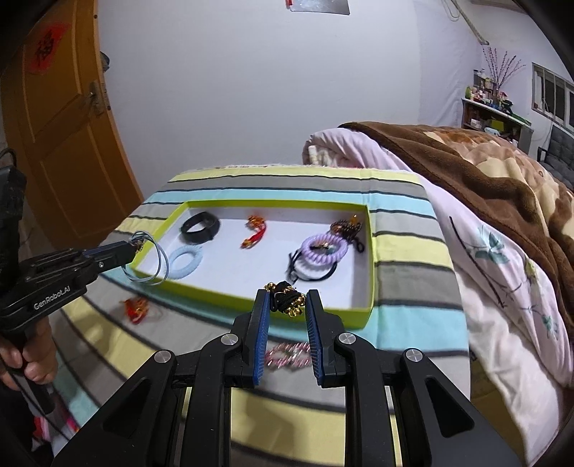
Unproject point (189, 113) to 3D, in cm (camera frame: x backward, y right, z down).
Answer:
(-105.0, -55.8, -74.5)

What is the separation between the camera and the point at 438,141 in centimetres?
52.0

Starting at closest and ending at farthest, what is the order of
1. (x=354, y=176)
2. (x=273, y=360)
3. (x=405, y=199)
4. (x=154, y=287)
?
(x=273, y=360) → (x=154, y=287) → (x=405, y=199) → (x=354, y=176)

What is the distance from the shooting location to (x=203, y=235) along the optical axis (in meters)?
0.288

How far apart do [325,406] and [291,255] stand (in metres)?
0.164

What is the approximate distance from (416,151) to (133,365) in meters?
0.729

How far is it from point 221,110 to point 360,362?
1362mm

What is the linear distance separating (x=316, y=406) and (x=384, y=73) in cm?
174.4

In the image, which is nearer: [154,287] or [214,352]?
[214,352]

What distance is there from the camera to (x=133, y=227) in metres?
0.358

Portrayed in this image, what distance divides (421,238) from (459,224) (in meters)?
0.167

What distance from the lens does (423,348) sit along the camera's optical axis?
150 mm

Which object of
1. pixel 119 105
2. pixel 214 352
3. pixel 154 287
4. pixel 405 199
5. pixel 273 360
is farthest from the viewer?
pixel 119 105

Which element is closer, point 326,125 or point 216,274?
point 216,274

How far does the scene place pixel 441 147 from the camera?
0.505 metres

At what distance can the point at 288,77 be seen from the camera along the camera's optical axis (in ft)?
3.409

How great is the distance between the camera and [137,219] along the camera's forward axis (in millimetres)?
382

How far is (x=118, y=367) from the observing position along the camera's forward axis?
0.158 m

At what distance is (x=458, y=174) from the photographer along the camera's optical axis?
44.1 centimetres

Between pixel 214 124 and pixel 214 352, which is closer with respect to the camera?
pixel 214 352

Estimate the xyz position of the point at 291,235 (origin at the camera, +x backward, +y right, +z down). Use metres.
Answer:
(-0.283, 0.007, -0.007)

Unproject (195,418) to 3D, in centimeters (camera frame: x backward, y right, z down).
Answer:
(-3.9, -2.3, 4.5)
